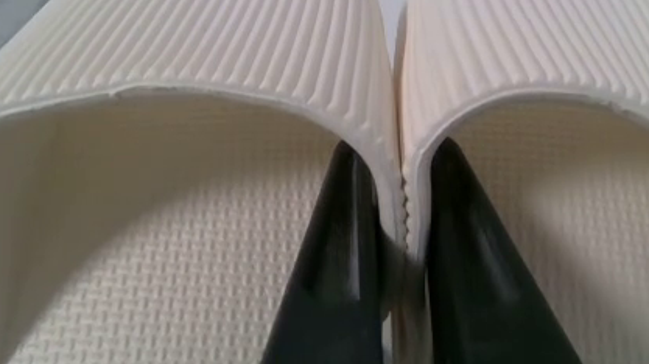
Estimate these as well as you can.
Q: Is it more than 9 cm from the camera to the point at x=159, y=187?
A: Yes.
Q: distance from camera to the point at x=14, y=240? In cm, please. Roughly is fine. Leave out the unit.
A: 13
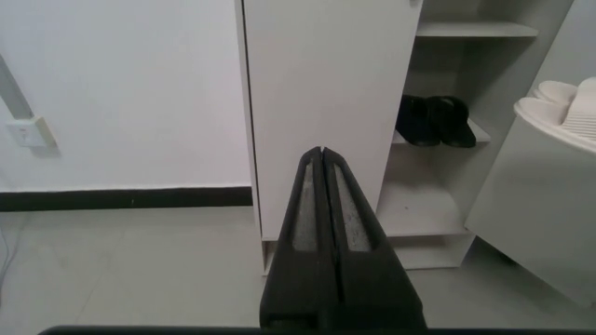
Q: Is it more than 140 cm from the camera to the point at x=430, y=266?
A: No.
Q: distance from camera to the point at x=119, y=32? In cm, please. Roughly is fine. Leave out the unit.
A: 71
